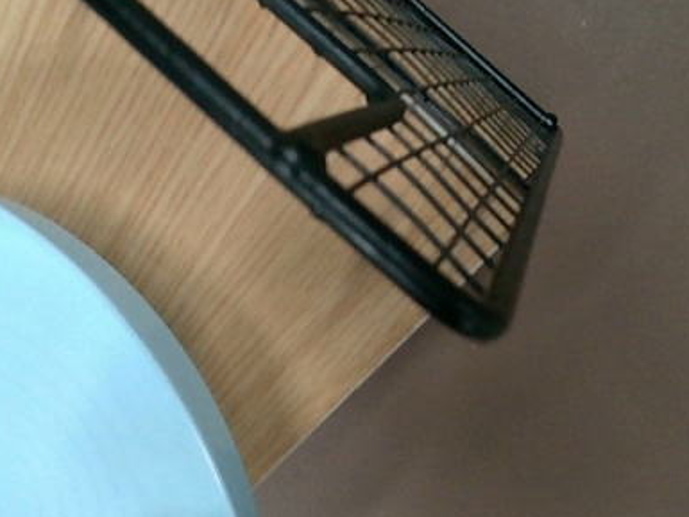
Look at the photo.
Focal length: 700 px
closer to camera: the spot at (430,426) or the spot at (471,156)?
The spot at (471,156).
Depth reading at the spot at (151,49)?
Somewhere near 7.6 cm.
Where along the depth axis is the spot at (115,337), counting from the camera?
About 15.2 cm.
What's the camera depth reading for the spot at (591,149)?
Around 29.5 cm.
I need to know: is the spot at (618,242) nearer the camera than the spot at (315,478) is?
Yes
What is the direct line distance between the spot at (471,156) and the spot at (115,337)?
Roughly 8.8 cm.
